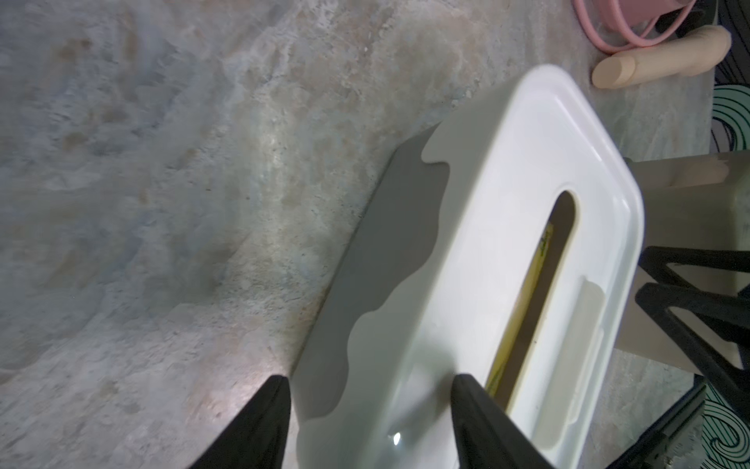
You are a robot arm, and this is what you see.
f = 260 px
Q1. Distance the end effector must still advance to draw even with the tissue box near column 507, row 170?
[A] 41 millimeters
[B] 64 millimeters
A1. A

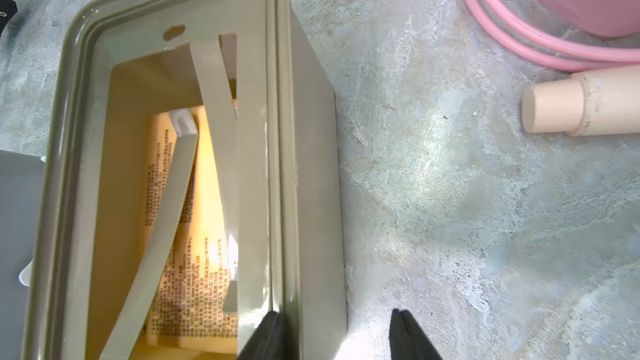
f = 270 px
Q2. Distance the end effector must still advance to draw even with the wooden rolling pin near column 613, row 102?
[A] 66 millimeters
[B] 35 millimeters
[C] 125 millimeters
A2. A

